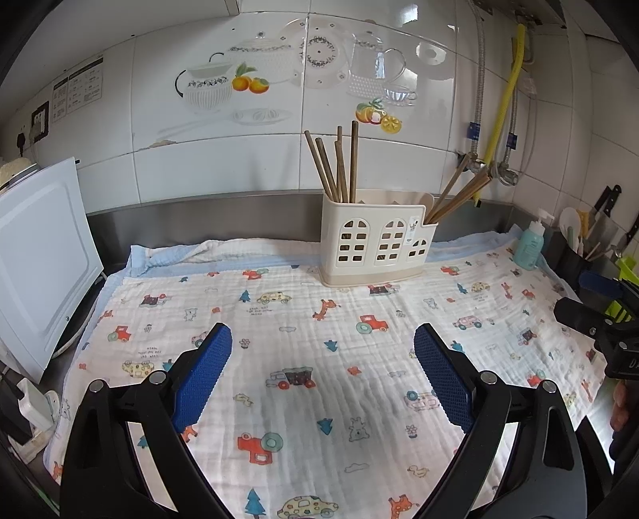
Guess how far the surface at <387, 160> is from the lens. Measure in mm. 462 mm
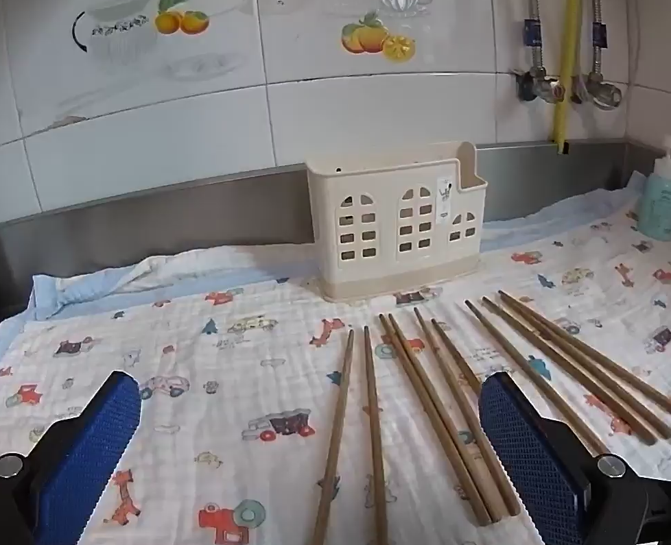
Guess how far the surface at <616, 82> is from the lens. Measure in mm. 585 mm
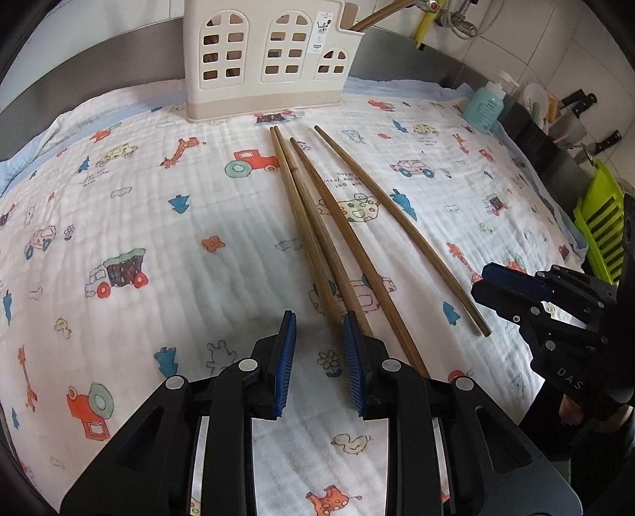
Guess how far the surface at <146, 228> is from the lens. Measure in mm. 135 mm
